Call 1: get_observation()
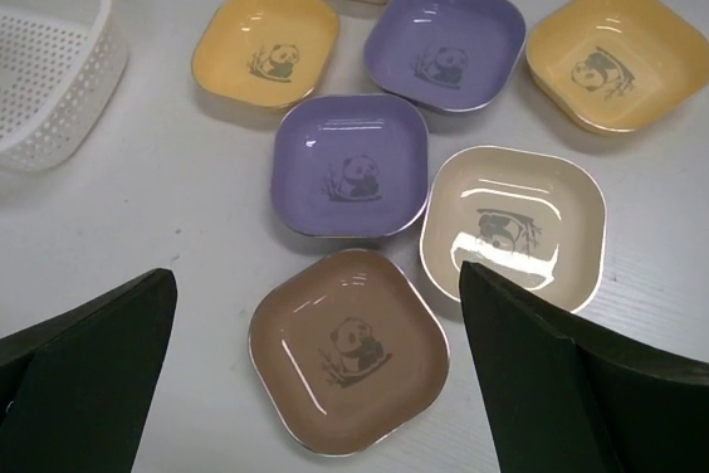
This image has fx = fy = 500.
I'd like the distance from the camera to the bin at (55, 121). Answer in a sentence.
In camera coordinates, the bin at (55, 121) has a depth of 18.5 inches.
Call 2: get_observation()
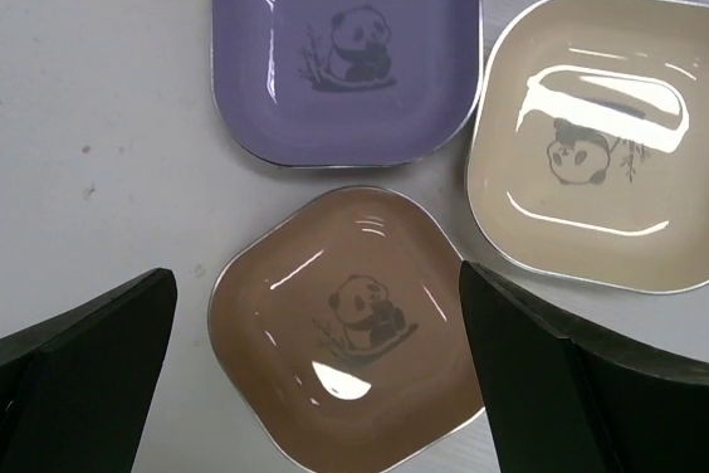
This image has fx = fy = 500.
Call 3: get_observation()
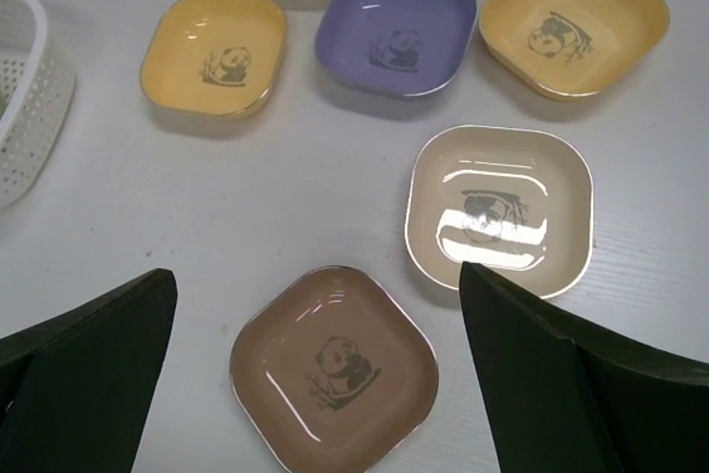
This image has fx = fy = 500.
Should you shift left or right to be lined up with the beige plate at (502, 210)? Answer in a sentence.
Aligning the TCP with the beige plate at (502, 210) requires a shift to the right.
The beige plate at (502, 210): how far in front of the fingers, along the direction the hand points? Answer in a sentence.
Counting only the direction the gripper points, the beige plate at (502, 210) is ahead of the jaw tips by 7.7 inches.
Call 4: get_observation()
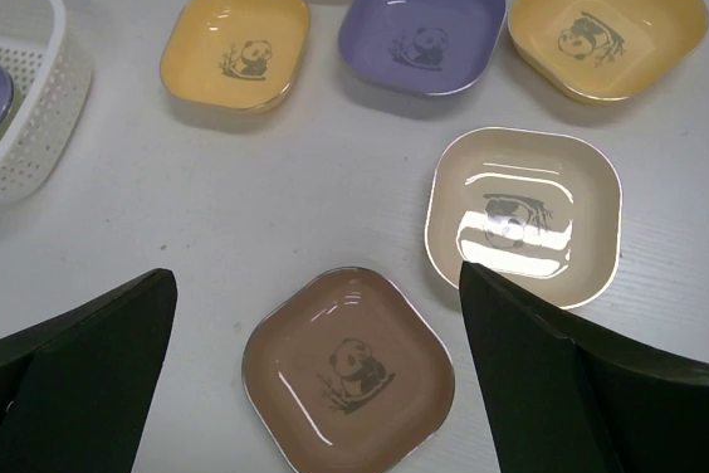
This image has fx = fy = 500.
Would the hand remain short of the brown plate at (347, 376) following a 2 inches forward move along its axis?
yep
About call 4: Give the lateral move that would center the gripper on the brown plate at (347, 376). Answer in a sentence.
With respect to the gripper tips, the lateral displacement of the brown plate at (347, 376) is 0.6 inches right.
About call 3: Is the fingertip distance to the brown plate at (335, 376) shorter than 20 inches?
yep
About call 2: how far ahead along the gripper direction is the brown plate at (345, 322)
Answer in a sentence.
Moving straight along its axis, the tool tip reaches the level of the brown plate at (345, 322) after 2.3 inches.
